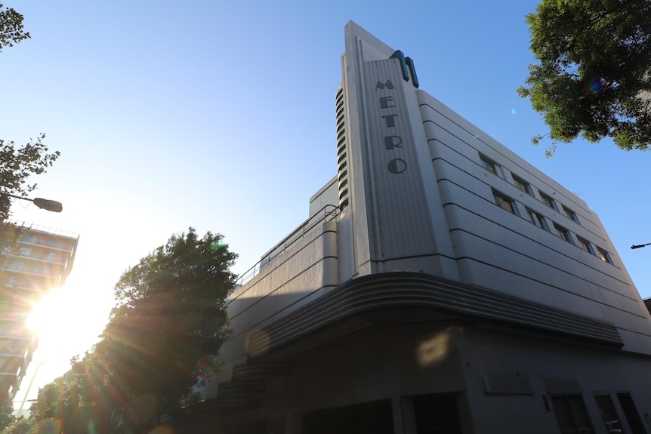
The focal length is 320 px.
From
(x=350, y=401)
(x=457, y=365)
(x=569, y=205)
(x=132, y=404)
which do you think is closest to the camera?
(x=457, y=365)

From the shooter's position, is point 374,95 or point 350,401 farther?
point 374,95

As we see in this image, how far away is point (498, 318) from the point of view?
7.71 meters

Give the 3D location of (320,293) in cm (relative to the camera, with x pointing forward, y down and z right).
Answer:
(1046, 251, -16)

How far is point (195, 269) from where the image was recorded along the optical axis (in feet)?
43.4

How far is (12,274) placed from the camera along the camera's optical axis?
190 ft

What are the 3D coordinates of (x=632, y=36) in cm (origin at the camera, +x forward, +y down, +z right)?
(835, -475, 807)

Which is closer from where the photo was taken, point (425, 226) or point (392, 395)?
point (392, 395)

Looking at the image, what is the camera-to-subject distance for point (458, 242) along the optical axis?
9609mm

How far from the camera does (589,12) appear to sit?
8773mm

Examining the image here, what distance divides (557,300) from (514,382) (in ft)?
19.2

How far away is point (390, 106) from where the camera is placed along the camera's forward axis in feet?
39.8

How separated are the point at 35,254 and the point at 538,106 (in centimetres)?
8172

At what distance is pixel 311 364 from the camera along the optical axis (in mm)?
10375

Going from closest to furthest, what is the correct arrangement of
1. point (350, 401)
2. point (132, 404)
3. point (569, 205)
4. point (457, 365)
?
point (457, 365), point (350, 401), point (132, 404), point (569, 205)

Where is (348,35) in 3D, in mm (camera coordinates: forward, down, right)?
(14156, -8078, 1027)

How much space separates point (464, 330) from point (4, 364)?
242 ft

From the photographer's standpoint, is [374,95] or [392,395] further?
[374,95]

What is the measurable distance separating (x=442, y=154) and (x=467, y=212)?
7.99ft

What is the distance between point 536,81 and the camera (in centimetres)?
1019

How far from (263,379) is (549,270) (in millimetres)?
11842

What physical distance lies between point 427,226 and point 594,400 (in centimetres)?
777

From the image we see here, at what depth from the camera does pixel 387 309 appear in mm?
6539
